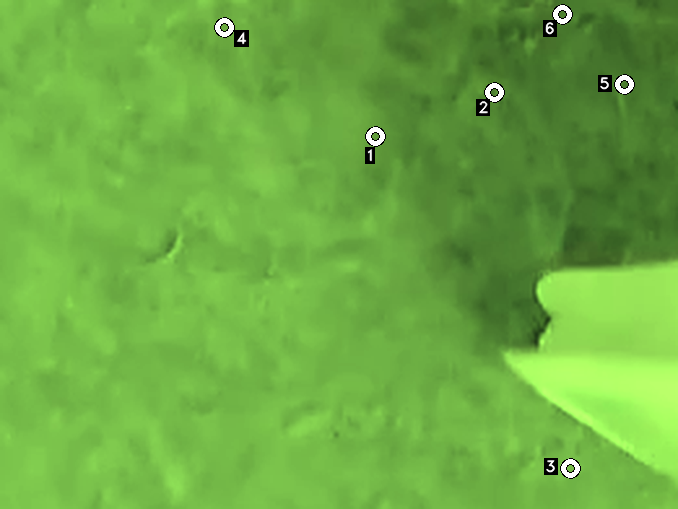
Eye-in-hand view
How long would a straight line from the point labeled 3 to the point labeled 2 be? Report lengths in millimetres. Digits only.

118

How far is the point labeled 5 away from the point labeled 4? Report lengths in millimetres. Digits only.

92

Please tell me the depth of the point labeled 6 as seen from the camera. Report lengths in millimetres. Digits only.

249

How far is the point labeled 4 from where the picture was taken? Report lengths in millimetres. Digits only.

269

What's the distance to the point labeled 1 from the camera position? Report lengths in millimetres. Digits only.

277

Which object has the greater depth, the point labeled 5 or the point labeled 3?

point labeled 3

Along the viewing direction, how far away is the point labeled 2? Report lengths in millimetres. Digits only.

264

